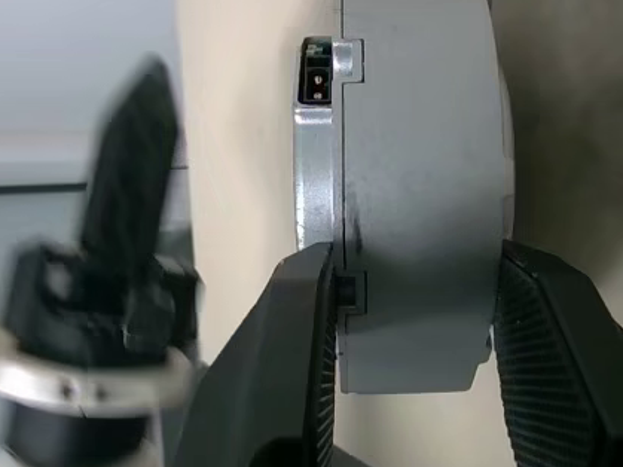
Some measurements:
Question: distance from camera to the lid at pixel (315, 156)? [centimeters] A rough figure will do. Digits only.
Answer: 9

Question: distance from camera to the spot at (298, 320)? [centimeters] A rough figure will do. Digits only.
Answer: 7

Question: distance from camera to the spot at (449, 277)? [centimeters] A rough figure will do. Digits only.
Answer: 9

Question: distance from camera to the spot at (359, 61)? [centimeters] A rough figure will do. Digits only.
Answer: 9

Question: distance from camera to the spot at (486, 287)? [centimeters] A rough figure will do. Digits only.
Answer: 9

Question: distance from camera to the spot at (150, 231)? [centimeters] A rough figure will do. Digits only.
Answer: 22

